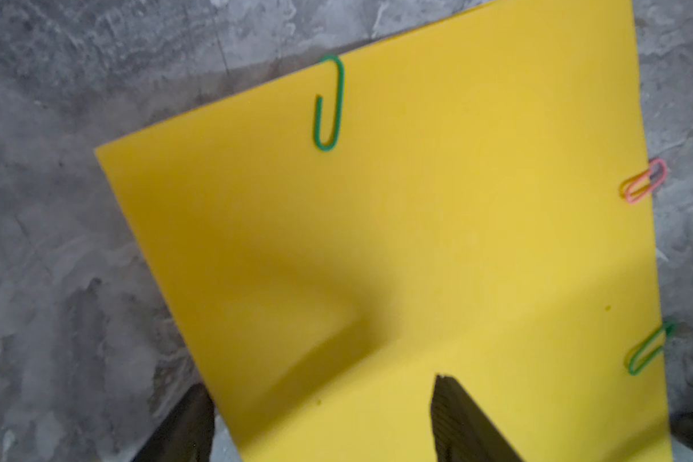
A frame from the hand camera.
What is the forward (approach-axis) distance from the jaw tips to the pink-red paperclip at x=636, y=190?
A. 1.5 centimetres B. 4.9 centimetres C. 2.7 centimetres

B. 4.9 centimetres

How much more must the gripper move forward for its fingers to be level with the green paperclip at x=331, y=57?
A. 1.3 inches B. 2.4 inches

A. 1.3 inches

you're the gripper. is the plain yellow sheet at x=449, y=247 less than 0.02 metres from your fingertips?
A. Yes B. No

B. No

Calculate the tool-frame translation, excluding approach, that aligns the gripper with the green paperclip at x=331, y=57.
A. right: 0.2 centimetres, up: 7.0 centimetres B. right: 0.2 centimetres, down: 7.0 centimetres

A. right: 0.2 centimetres, up: 7.0 centimetres

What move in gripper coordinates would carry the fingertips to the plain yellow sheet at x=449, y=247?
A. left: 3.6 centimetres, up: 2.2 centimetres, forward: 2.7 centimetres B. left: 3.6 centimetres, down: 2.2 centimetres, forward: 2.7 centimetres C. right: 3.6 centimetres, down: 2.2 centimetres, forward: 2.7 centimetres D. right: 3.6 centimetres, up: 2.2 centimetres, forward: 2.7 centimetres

D. right: 3.6 centimetres, up: 2.2 centimetres, forward: 2.7 centimetres

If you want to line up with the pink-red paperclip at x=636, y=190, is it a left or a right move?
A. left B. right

B. right

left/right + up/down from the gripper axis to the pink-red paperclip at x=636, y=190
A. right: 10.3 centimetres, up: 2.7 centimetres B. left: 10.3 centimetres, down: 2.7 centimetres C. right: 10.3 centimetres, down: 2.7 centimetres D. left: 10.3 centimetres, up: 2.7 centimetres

A. right: 10.3 centimetres, up: 2.7 centimetres

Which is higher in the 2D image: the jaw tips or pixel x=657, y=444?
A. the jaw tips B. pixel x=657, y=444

A. the jaw tips

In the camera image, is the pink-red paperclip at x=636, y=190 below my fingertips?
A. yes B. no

B. no

